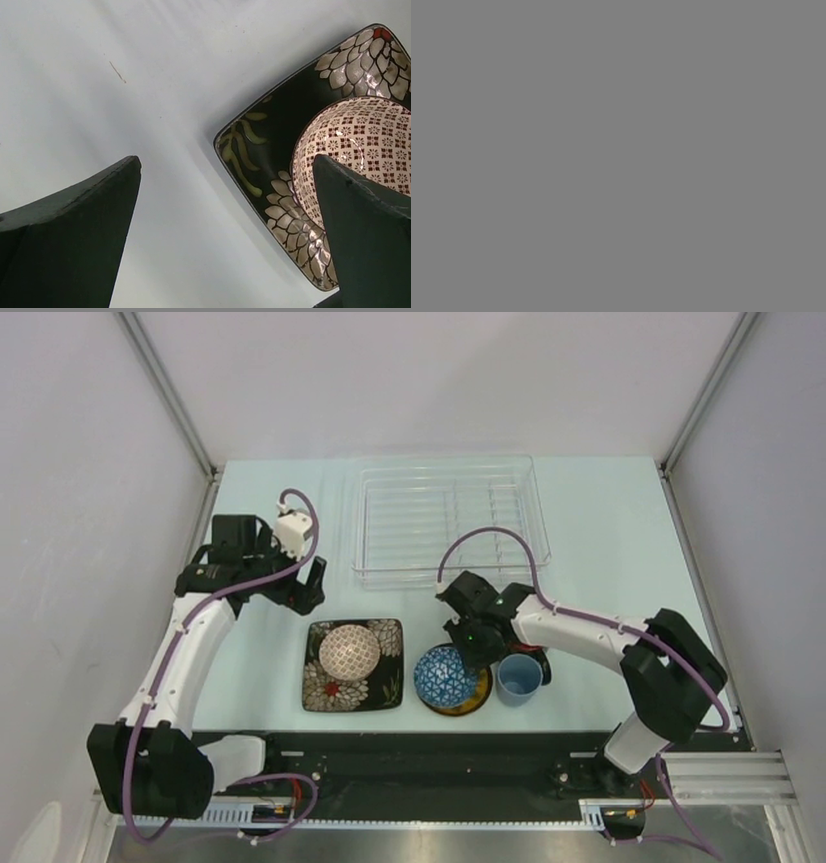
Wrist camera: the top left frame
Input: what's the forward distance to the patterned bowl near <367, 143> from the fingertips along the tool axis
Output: I'd say 8.7cm.
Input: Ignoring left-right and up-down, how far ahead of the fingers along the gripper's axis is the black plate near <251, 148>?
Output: That'd be 9.1cm.
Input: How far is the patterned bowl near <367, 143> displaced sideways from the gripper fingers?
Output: That's 12.7cm to the right.
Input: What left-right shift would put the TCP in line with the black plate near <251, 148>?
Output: For the black plate near <251, 148>: 2.3cm to the right.
